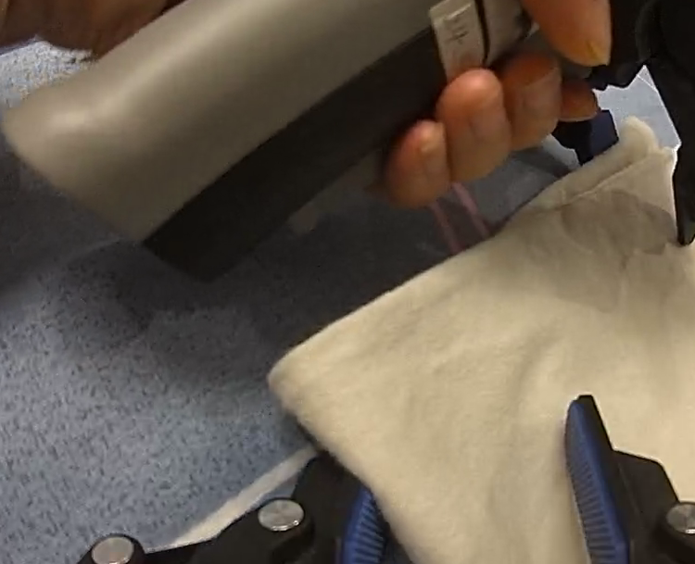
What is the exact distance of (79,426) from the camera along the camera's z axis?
0.310 ft

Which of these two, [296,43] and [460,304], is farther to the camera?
[460,304]

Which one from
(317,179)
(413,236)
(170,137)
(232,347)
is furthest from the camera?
(413,236)

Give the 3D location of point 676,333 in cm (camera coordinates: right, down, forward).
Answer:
(10.8, 1.8, 16.6)

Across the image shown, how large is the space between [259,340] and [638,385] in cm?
10.5

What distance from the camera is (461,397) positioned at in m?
0.119

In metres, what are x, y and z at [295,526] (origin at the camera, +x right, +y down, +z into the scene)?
(-0.010, 0.037, 0.083)

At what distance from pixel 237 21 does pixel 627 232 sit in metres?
0.157

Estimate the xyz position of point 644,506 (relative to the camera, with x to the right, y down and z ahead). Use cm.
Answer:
(4.7, 3.8, 7.9)

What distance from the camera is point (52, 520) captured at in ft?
0.273

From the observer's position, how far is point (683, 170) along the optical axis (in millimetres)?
165

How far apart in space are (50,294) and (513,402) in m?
0.103

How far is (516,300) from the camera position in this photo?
14.1 cm

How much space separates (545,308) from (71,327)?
0.377 feet

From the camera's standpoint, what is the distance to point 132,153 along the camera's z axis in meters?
0.074

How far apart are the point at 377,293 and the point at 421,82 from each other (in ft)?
0.186

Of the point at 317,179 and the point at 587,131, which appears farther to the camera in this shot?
the point at 587,131

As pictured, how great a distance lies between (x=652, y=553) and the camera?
0.068m

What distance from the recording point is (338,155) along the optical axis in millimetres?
95

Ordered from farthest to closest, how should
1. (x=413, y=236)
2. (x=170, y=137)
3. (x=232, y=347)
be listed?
1. (x=413, y=236)
2. (x=232, y=347)
3. (x=170, y=137)

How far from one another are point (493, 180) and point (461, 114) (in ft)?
0.278

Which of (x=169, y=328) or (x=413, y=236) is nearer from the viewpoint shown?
(x=169, y=328)

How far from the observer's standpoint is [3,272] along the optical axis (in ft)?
0.337
